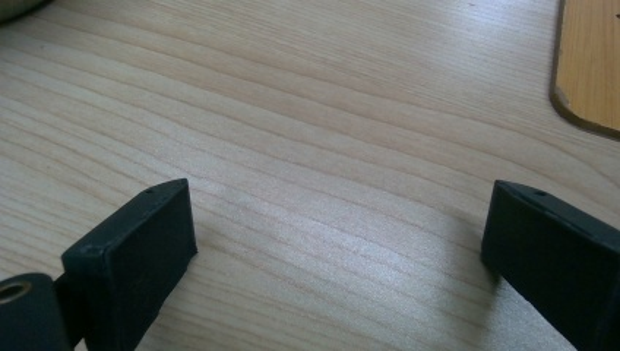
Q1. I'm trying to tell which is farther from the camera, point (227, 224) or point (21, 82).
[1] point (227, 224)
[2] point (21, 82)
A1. 2

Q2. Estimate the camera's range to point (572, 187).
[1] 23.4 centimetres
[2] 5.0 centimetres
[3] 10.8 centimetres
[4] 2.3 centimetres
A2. 3

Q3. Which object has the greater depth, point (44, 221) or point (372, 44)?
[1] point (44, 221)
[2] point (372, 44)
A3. 2

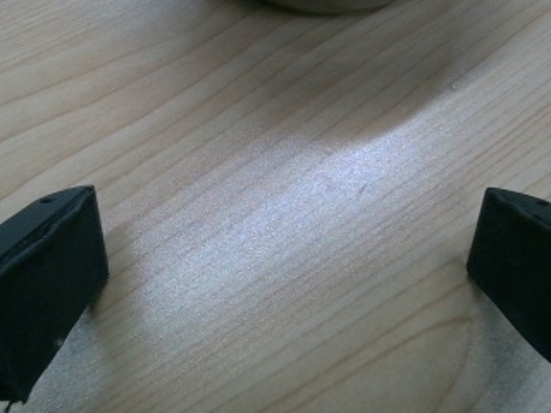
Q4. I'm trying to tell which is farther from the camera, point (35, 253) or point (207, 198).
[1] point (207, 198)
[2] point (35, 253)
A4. 1

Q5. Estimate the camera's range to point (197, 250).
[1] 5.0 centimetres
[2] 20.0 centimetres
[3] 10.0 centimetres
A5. 3

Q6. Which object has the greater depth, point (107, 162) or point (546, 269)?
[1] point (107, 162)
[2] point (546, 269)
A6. 1

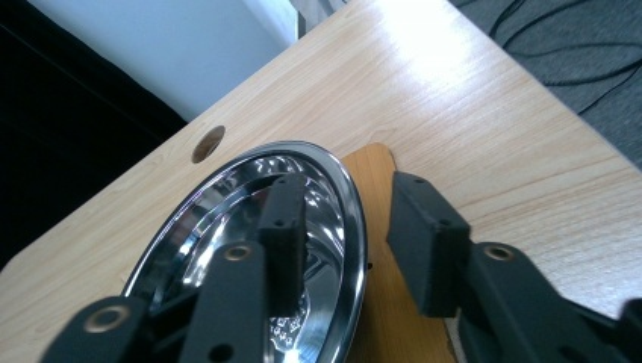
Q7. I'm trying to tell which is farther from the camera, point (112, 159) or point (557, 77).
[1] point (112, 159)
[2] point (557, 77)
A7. 1

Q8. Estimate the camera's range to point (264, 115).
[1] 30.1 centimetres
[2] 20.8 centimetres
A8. 1

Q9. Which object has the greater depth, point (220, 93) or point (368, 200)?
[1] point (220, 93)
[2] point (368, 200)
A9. 1

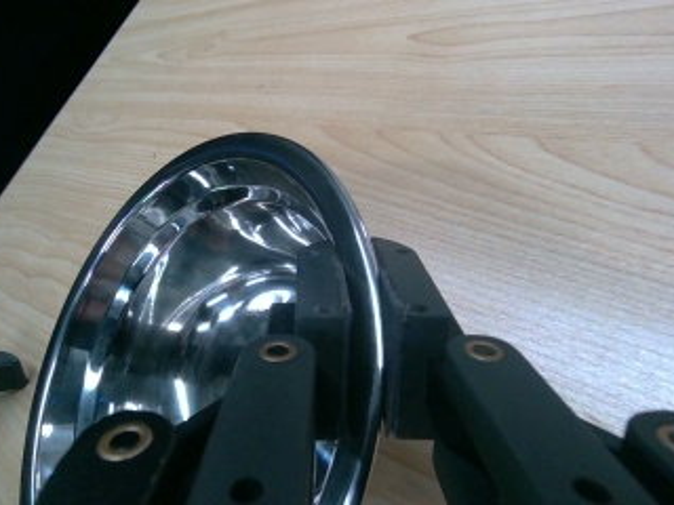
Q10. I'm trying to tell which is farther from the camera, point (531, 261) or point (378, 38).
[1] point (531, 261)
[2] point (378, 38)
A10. 2

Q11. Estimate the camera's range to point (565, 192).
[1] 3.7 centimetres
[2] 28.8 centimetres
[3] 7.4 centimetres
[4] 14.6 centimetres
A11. 4

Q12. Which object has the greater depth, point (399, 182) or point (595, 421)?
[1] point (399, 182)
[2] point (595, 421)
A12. 1

